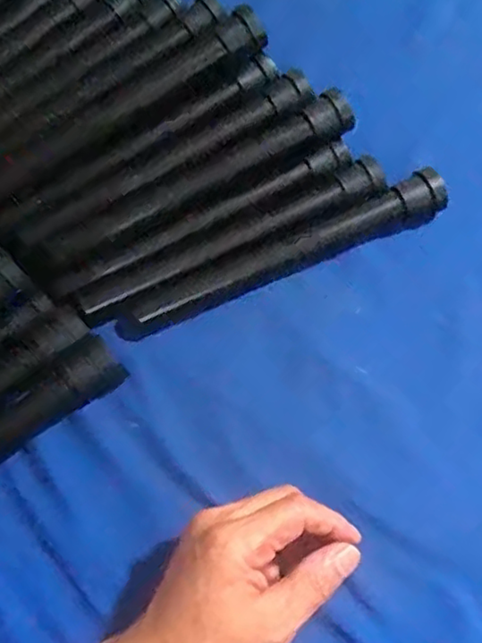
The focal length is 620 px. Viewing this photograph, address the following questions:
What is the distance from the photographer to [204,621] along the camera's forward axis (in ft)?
0.982

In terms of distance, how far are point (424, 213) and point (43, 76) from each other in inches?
12.42

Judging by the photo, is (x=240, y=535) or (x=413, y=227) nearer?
(x=240, y=535)

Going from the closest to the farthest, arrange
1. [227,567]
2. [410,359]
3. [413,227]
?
[227,567], [410,359], [413,227]

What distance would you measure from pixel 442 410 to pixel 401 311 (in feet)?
0.250

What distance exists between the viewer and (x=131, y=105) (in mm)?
471

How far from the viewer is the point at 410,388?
40.7cm

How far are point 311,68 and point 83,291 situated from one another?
0.245 metres

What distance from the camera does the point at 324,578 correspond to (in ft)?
1.059

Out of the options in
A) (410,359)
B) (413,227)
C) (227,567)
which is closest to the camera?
(227,567)

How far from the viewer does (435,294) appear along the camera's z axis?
43.5cm

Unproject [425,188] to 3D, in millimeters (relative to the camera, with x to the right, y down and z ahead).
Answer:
(138, -100, 459)

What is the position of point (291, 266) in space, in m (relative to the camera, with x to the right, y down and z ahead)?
(0.038, -0.042, 0.462)

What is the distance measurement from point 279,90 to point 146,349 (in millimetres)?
223

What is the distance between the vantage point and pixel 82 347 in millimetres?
447

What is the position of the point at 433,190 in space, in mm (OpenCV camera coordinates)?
(144, -98, 457)

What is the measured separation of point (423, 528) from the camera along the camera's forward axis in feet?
1.220

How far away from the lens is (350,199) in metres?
0.467

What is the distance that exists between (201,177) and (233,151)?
0.032m

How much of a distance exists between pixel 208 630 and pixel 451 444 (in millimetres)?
185

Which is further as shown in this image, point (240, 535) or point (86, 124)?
point (86, 124)

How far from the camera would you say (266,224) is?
0.472 metres

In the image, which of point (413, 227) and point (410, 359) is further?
point (413, 227)
